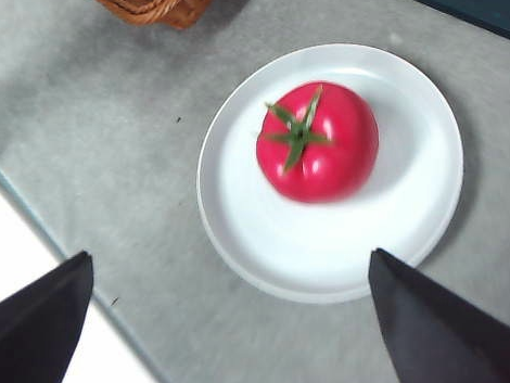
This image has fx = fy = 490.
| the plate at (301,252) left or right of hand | right |
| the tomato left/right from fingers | right by 56 mm |
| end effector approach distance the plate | 186 mm |
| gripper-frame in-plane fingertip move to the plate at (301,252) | right by 48 mm / down by 118 mm |
